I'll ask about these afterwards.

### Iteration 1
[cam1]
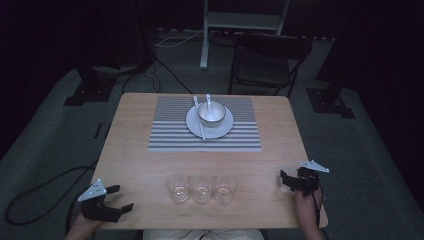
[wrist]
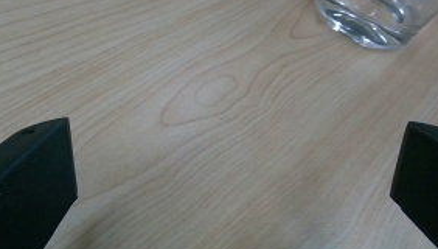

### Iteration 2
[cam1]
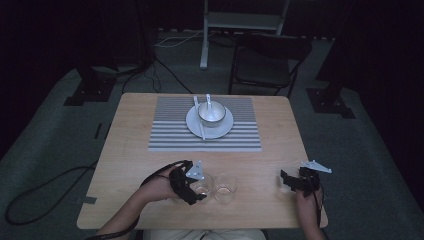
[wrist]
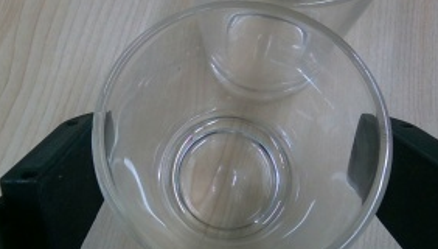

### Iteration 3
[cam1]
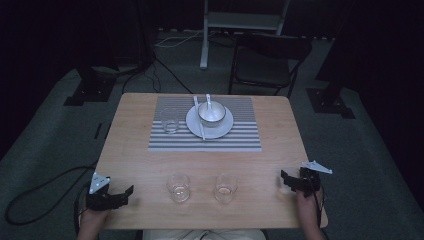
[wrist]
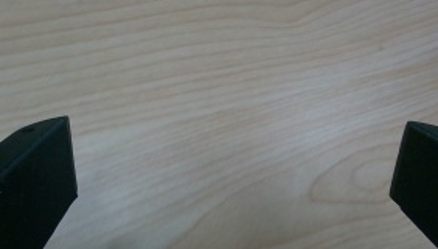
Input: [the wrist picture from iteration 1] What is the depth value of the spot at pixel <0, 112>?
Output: I'd say 4.8 in.
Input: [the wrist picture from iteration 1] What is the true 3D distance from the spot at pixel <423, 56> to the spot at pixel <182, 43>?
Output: They're about 6.0 in apart.
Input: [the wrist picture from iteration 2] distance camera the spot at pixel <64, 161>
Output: It's 2.9 in away.
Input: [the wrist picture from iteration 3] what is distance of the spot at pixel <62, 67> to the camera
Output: It's 6.1 in away.
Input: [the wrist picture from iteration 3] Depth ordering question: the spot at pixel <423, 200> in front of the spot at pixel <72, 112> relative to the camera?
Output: Yes
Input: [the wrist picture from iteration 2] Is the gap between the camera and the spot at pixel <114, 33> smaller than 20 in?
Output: Yes
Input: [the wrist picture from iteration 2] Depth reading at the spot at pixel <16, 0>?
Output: Approximately 7.8 in.
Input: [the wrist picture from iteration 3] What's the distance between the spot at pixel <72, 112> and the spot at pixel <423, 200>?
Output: Around 5.1 in.
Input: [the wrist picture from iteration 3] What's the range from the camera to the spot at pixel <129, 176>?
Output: Approximately 5.1 in.
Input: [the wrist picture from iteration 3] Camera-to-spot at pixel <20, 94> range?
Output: It's roughly 5.7 in from the lens.
